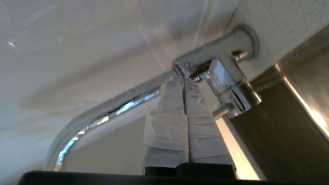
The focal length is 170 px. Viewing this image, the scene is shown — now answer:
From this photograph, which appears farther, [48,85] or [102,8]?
[48,85]

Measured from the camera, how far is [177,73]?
0.659 ft

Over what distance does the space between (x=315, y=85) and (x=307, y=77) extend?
27 millimetres

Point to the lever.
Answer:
[221,112]

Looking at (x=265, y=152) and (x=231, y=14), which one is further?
(x=265, y=152)

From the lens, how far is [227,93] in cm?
19.6

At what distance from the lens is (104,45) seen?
0.637ft

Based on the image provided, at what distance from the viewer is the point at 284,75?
45.3cm

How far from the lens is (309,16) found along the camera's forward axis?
0.143 metres

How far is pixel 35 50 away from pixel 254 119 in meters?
0.485

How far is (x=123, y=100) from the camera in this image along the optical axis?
193mm

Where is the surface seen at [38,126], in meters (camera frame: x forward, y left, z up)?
(0.290, 0.224, -0.060)

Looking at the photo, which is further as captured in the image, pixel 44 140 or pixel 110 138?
pixel 110 138

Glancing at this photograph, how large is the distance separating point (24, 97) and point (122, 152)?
0.415m

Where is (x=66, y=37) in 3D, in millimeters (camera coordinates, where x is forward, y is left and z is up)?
(162, 97, 55)

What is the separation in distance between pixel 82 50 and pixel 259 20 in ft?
0.670

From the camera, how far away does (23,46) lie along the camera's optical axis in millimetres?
150

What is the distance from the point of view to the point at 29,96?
213 millimetres
